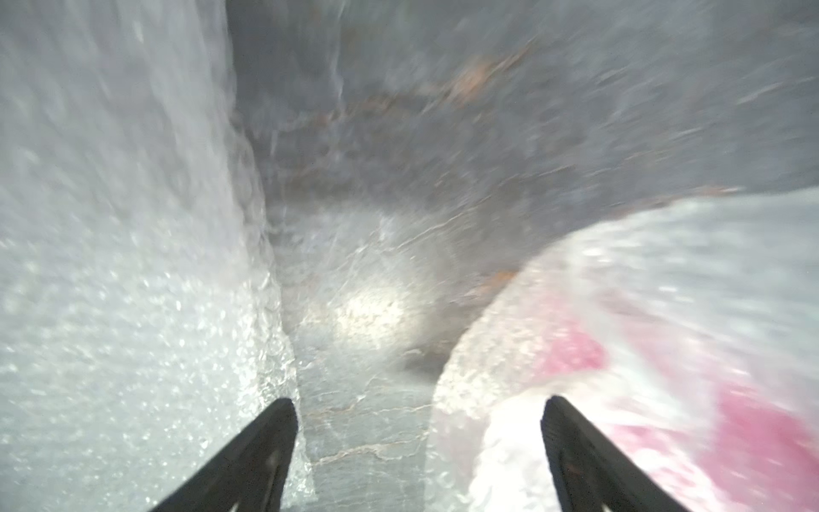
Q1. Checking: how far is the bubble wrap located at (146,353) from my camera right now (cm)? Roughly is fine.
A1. 14 cm

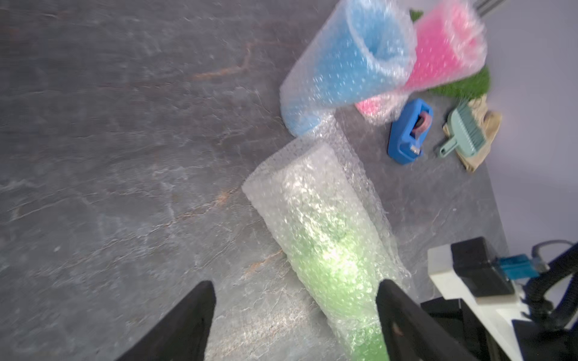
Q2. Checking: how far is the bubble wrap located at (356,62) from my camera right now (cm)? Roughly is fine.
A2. 19 cm

